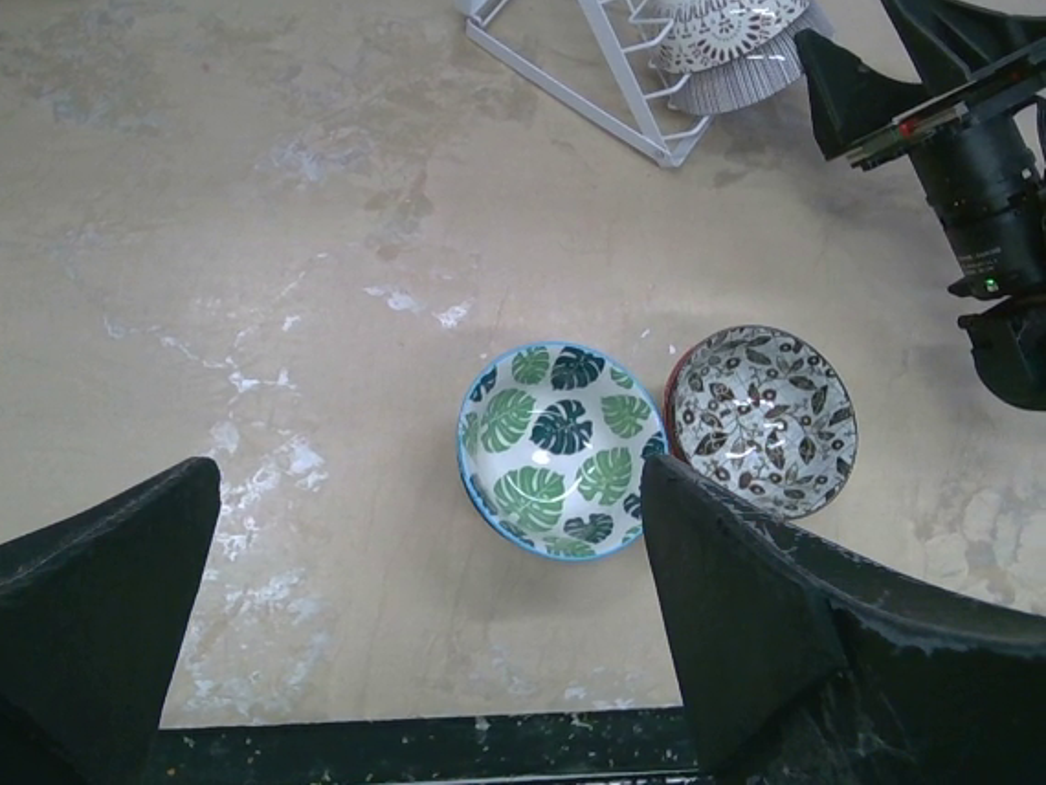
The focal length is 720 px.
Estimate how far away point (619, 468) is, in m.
0.43
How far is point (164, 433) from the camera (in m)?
0.43
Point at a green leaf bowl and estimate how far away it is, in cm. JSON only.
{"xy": [558, 426], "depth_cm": 44.5}
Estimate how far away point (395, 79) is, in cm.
53.0
